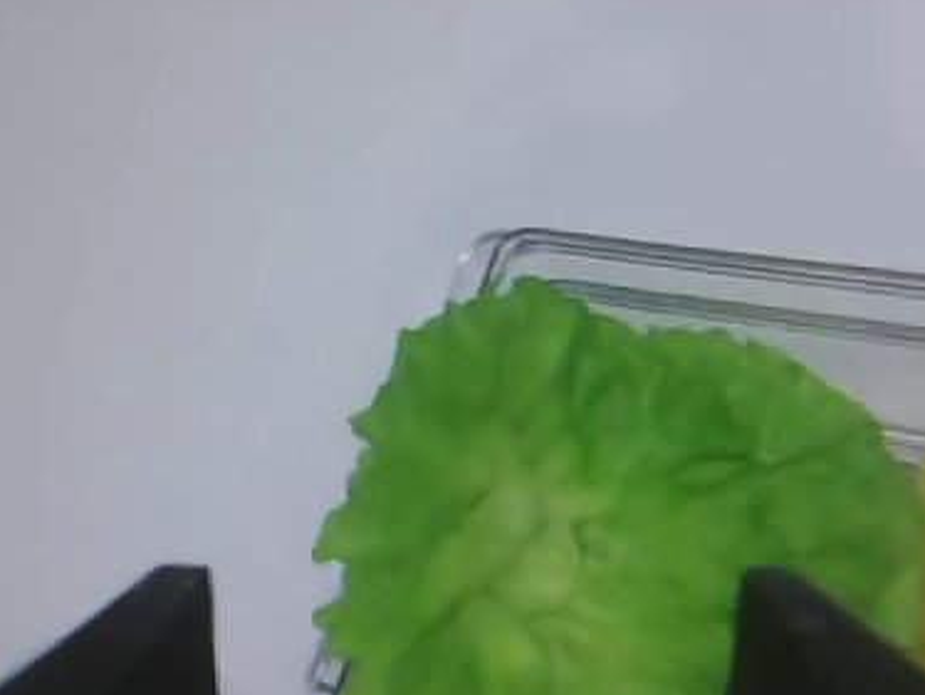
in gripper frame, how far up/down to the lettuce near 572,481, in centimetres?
4.8 centimetres down.

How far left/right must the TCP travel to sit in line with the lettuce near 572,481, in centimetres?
2.3 centimetres to the right.

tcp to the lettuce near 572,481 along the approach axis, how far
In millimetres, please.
Roughly 143 millimetres.

